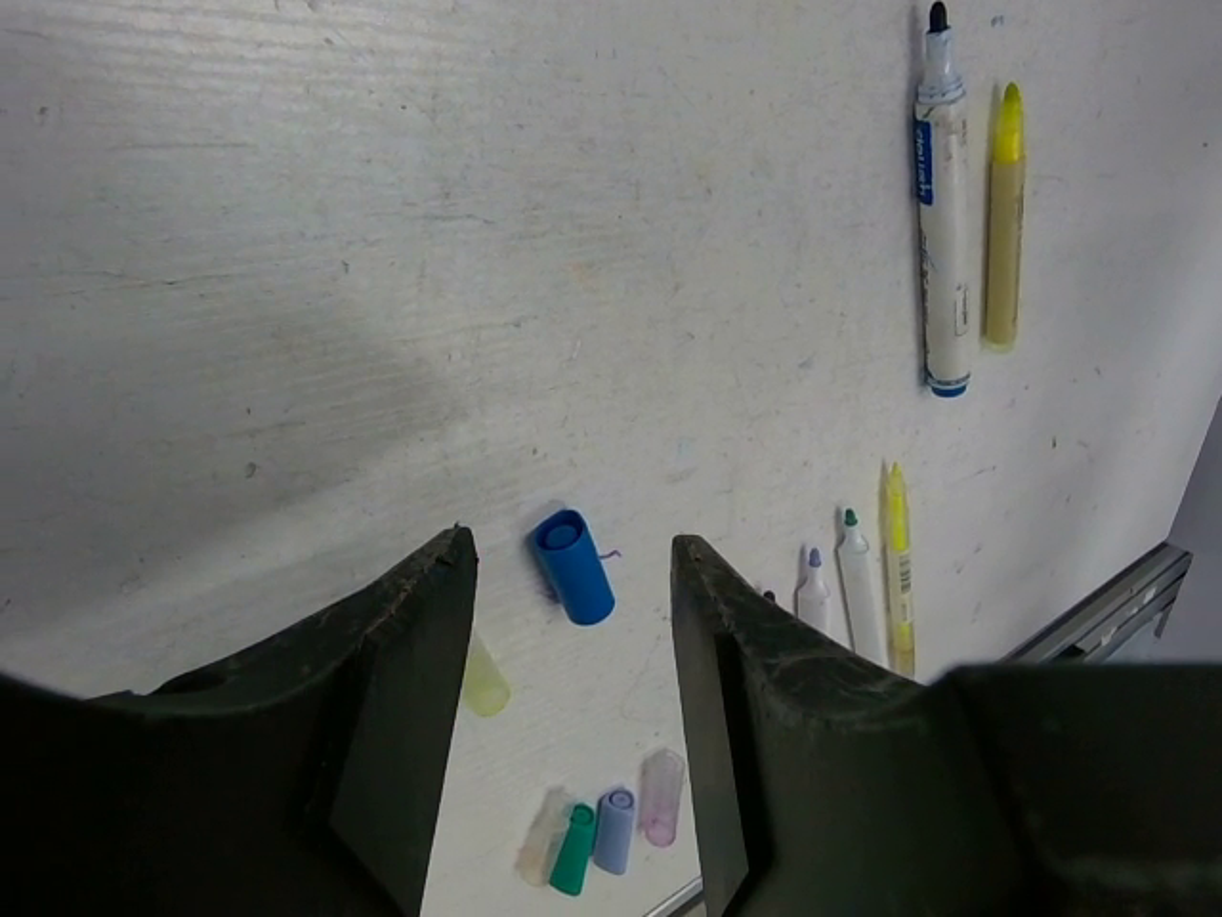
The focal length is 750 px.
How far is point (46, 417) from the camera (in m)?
0.130
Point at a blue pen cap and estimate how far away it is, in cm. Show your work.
Location: (562, 543)
Edge pixels: (550, 518), (601, 620)
Size in pixels = sqrt((601 - 550)**2 + (620 - 518)**2) = 114 px
Actual size ~ 3.3 cm
Depth = focal length * actual size / size in pixels = 750 * 3.3 / 114 = 21.7 cm
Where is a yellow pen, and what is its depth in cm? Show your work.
Location: (1007, 186)
Edge pixels: (999, 350), (1012, 85)
Size in pixels = sqrt((1012 - 999)**2 + (350 - 85)**2) = 265 px
Actual size ~ 10.3 cm
Depth = focal length * actual size / size in pixels = 750 * 10.3 / 265 = 29.2 cm
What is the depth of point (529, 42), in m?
0.157
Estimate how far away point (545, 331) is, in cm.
18.5
